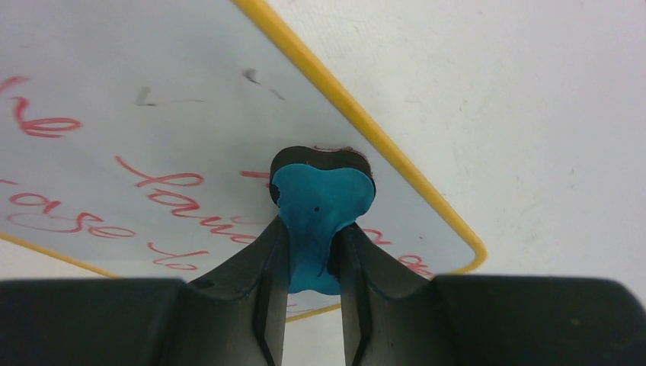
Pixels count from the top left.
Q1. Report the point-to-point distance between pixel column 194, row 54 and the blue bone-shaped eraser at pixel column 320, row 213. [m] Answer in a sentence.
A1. Between pixel column 194, row 54 and the blue bone-shaped eraser at pixel column 320, row 213, the distance is 0.071 meters.

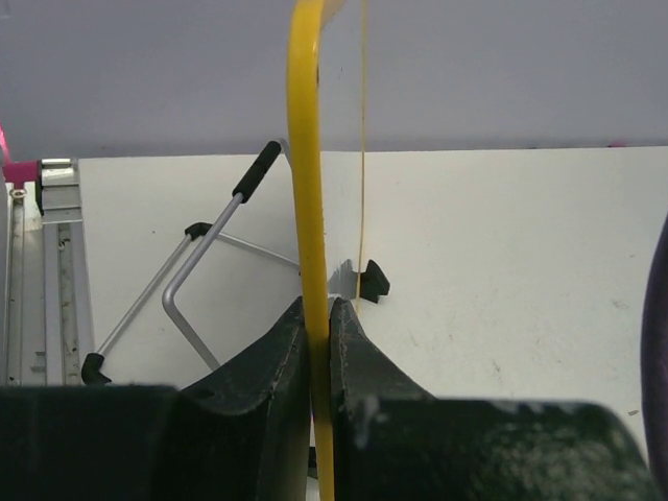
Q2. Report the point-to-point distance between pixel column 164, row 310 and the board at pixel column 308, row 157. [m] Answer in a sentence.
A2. Between pixel column 164, row 310 and the board at pixel column 308, row 157, the distance is 0.278 meters.

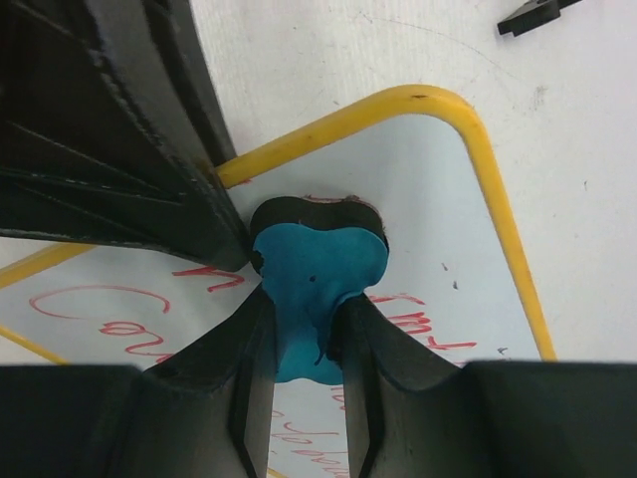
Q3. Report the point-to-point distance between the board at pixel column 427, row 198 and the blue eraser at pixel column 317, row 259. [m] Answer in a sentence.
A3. Between the board at pixel column 427, row 198 and the blue eraser at pixel column 317, row 259, the distance is 0.036 meters.

